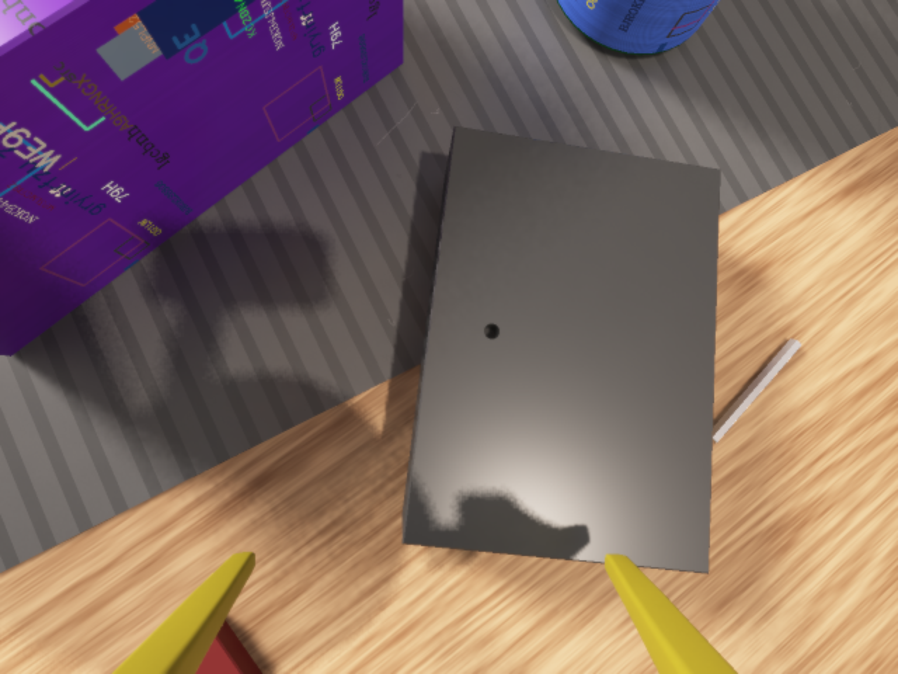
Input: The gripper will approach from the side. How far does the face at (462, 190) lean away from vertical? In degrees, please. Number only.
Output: 90
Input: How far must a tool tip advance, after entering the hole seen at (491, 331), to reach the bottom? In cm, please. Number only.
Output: 0.7
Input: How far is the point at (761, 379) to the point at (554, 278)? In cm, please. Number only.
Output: 9.4
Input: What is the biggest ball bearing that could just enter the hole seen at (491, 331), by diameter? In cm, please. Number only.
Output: 0.4
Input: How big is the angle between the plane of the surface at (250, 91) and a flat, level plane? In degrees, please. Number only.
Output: 90
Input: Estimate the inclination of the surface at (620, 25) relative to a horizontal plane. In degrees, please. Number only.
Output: 90
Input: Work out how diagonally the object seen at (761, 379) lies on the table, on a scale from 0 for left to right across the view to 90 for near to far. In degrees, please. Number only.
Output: 44
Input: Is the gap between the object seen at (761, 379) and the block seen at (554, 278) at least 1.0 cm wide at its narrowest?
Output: Yes.
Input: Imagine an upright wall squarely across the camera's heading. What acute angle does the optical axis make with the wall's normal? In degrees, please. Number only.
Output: 80
